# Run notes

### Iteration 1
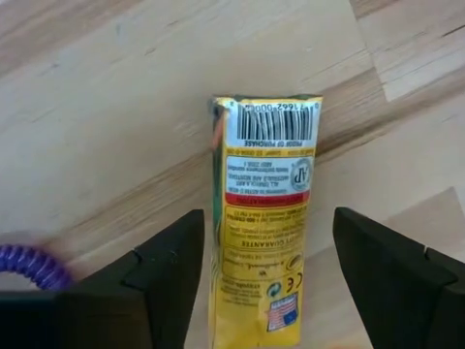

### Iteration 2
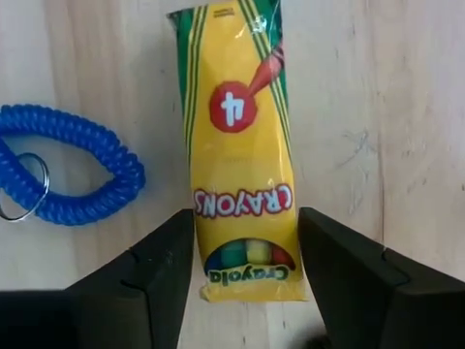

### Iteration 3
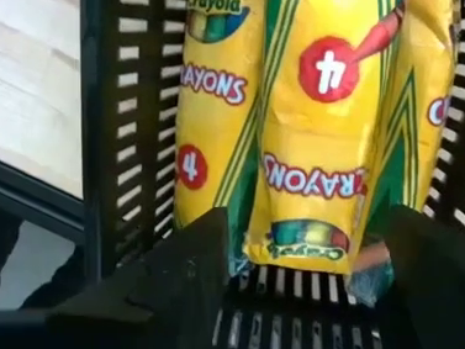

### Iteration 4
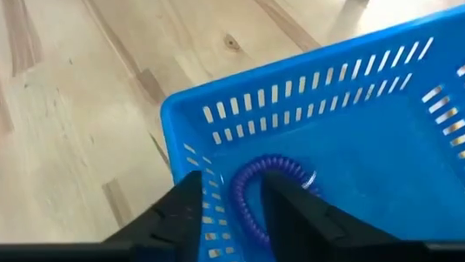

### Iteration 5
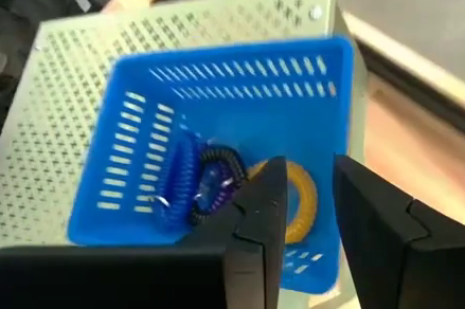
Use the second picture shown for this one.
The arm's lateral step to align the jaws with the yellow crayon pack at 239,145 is 0.2 inches left.
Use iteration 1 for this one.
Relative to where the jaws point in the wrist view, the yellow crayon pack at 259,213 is 0.2 inches up.
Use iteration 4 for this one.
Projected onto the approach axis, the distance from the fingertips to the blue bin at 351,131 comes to 2.6 inches.
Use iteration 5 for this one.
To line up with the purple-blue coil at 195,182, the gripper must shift left.
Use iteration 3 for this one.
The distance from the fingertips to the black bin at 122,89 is 2.7 inches.
